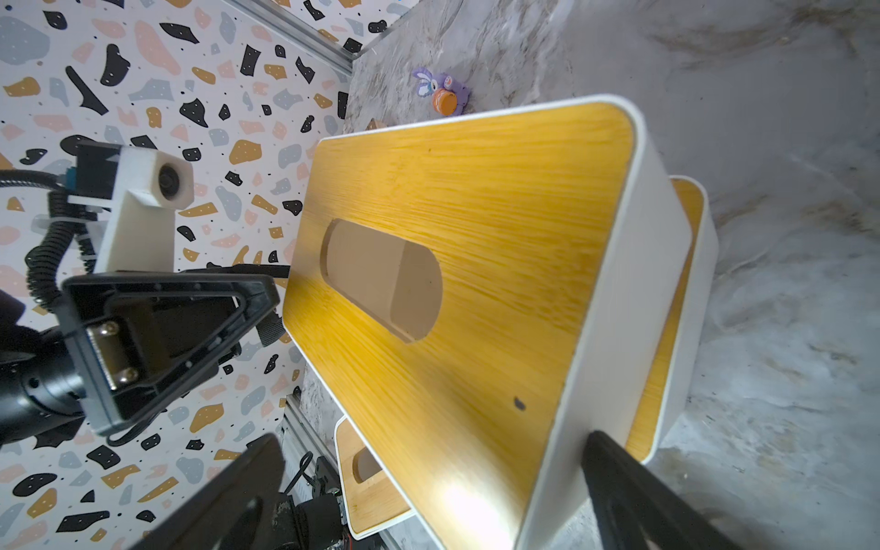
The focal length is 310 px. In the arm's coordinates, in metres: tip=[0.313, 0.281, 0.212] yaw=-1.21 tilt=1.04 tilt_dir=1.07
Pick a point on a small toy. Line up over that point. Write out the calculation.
Small toy: pixel (450, 92)
Going straight down, the gripper lands at: (439, 448)
Gap right in the picture ≈ -0.138 m (measured in the arm's xy plane; from this camera angle, the point appears right of the landing spot)
Gap up in the picture ≈ 0.310 m
Picture right, in the arm's axes = (cos(yaw), sin(yaw)) = (cos(-1.21), sin(-1.21)) = (0.353, -0.936)
Picture up, in the arm's axes = (-sin(yaw), cos(yaw)) = (0.936, 0.353)
Move = gap right × picture right + gap up × picture up = -0.138 × (0.353, -0.936) + 0.310 × (0.936, 0.353) = (0.241, 0.239) m
Goal = tip + move = (0.313, 0.281) + (0.241, 0.239) = (0.554, 0.520) m
Distance to move = √(0.241² + 0.239²) = 0.339 m
Lined up before moving (within 0.02 m)? 0.339 ≥ 0.02, so no
